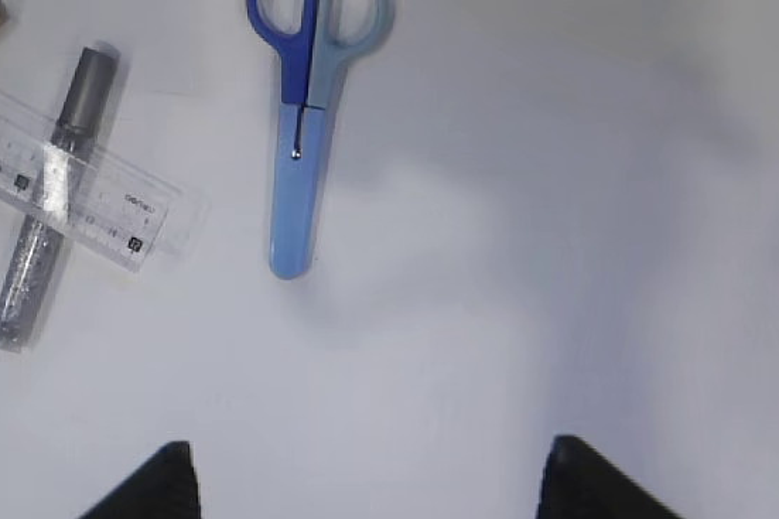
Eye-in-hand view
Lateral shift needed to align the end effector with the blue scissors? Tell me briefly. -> Estimate: 1.6 cm left.
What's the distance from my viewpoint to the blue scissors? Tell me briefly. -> Estimated at 26.8 cm.
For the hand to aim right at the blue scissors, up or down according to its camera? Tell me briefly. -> Nudge it up.
